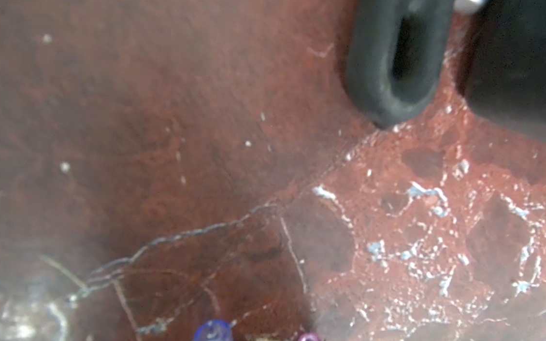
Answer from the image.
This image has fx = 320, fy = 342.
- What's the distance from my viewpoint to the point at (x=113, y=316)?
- Around 8.3 cm.
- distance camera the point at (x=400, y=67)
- Roughly 8.3 cm from the viewpoint.
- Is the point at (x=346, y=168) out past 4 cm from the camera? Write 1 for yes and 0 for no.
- 1
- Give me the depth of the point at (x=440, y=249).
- Around 11.2 cm.
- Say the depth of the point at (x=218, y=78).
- Roughly 8.0 cm from the viewpoint.
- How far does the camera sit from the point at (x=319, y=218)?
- About 9.5 cm from the camera.
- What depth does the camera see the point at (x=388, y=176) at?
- That's 10.0 cm.
